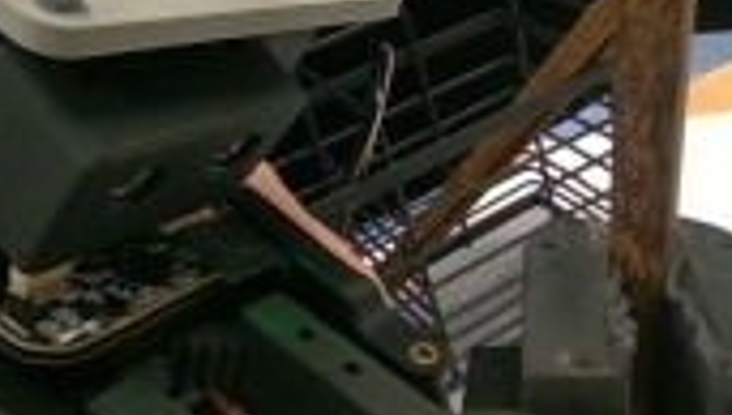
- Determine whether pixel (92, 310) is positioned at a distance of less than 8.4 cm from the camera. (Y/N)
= N
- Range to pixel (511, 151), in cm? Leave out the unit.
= 36.1
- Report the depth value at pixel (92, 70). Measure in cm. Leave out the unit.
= 14.4
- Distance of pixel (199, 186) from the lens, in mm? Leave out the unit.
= 165
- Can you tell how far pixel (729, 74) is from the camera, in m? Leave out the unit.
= 0.598
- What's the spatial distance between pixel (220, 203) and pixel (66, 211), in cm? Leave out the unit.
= 3.8
